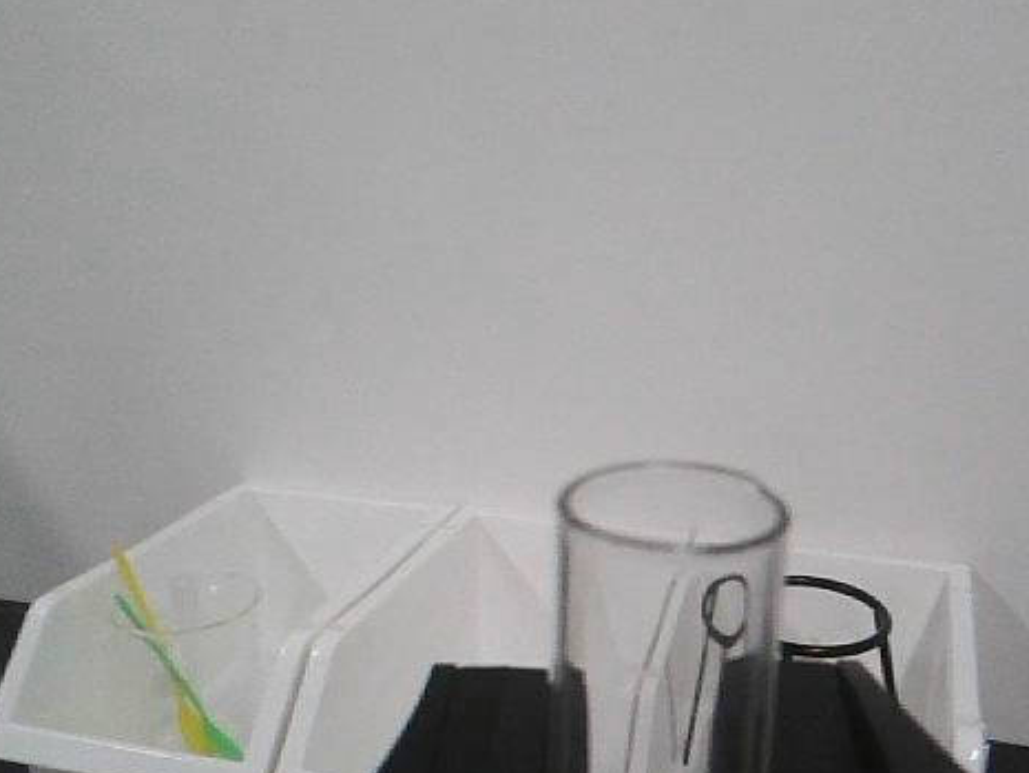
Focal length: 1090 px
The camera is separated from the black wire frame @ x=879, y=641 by 515 mm.
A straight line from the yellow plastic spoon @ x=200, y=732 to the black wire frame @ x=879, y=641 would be 373 mm long.
